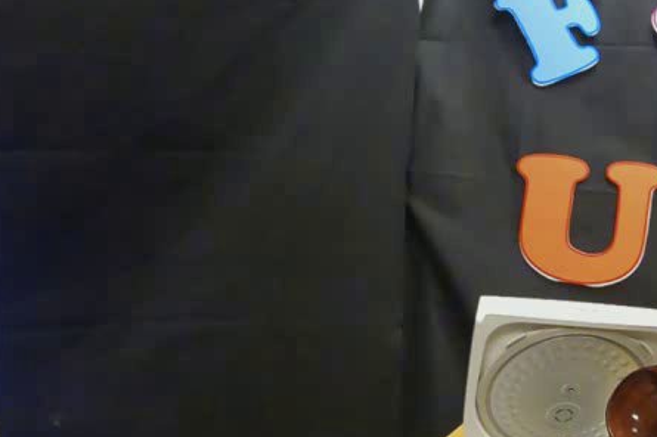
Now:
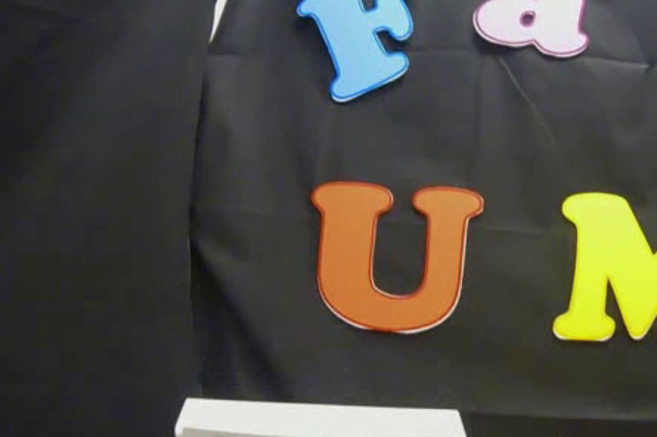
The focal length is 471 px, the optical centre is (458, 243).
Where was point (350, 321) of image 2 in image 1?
[545, 273]
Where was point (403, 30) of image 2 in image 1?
[592, 27]
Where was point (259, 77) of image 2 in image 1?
[463, 61]
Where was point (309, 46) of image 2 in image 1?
[507, 36]
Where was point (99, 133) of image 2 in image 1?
[330, 101]
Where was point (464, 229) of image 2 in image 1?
[649, 199]
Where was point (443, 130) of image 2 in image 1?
[632, 114]
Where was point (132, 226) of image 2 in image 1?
[356, 182]
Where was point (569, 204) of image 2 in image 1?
out of view
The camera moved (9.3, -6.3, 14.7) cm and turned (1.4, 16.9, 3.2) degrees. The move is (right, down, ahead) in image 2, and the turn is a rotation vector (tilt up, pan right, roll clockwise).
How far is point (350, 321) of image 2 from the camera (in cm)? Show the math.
In image 1: (545, 273)
Lens distortion: too large to triangulate
Depth by eye ≈ 81.1 cm
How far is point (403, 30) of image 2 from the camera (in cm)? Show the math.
In image 1: (592, 27)
Lens distortion: too large to triangulate
Depth by eye ≈ 82.3 cm
